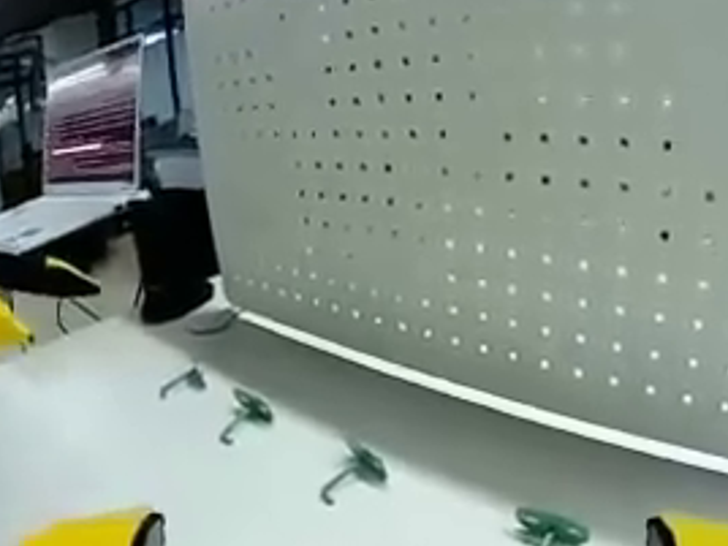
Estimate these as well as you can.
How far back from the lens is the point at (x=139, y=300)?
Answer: 0.720 meters.
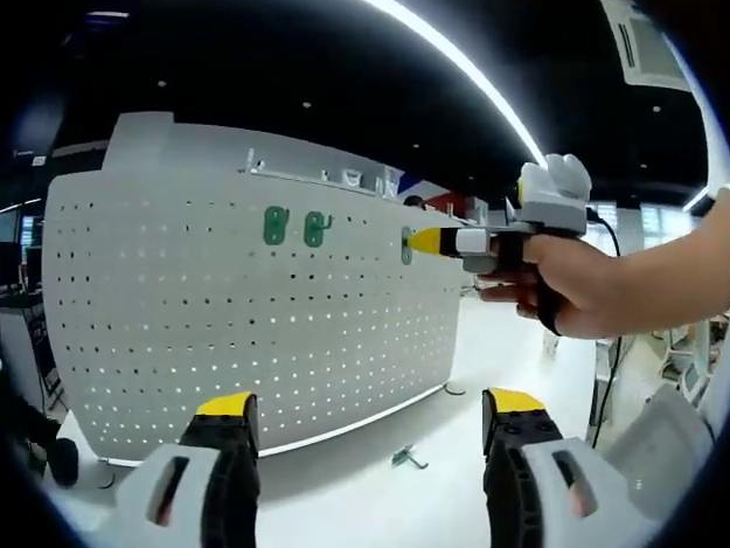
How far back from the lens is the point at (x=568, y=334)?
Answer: 0.159 meters.
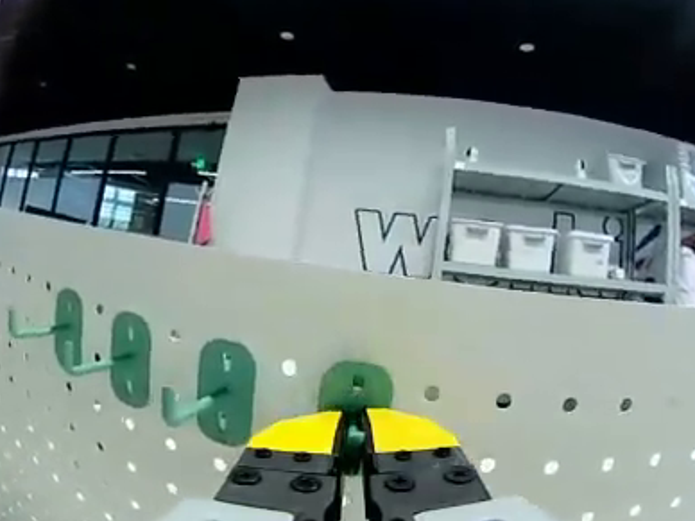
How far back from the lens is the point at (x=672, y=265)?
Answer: 1.592 meters.
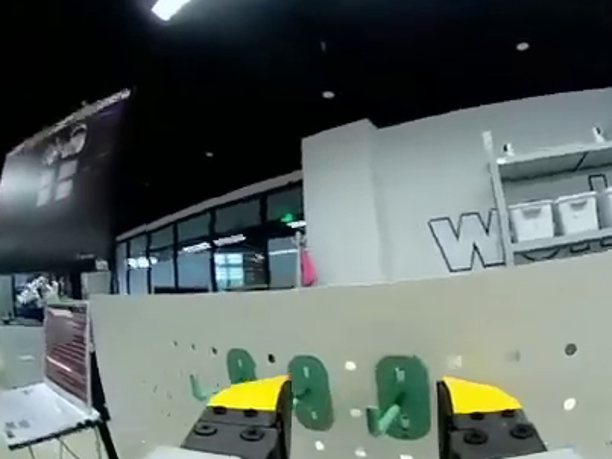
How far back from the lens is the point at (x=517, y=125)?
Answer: 2.190 meters.
